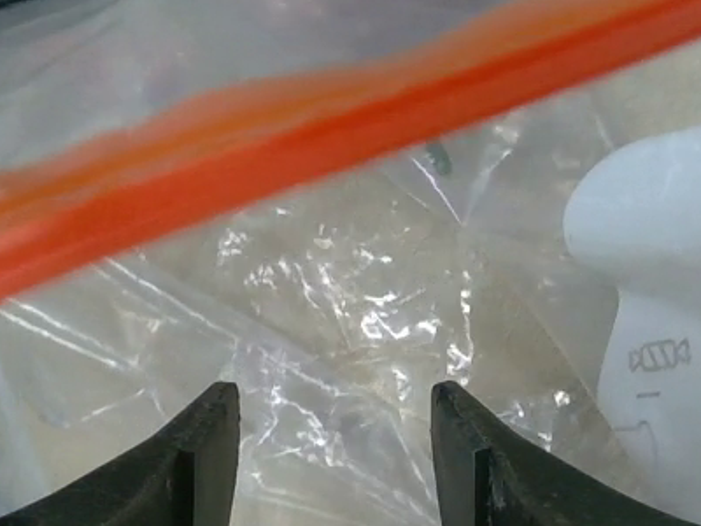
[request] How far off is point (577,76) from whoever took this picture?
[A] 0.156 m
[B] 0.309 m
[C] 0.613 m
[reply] A
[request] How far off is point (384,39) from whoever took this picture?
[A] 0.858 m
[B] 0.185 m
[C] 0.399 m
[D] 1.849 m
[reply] B
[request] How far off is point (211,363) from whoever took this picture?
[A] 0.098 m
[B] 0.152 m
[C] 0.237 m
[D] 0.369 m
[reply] C
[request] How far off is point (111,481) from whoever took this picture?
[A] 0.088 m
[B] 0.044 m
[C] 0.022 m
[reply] A
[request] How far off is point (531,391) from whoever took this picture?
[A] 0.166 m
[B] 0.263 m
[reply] A
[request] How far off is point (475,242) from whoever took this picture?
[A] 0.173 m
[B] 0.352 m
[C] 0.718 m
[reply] A
